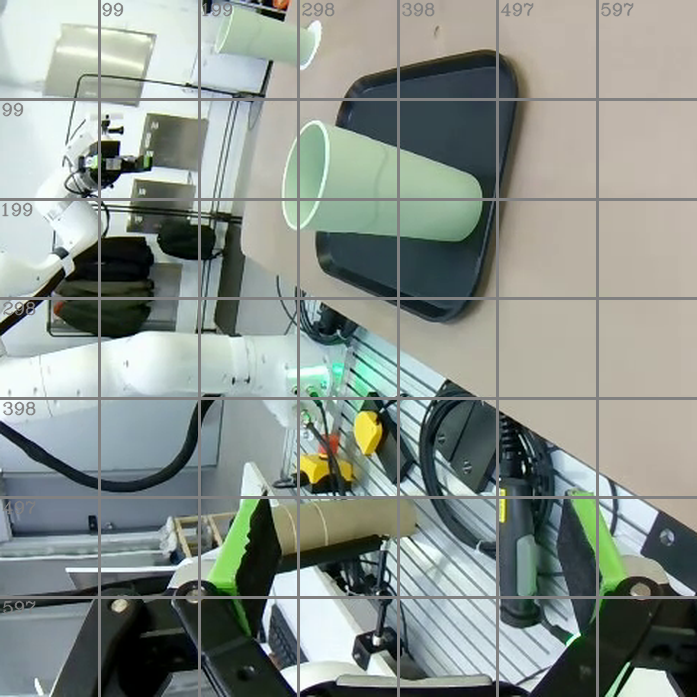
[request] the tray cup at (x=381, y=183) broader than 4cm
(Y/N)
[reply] Y.
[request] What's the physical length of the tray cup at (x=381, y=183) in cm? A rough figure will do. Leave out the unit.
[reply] 17
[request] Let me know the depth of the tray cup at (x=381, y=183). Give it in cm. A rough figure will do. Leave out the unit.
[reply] 38
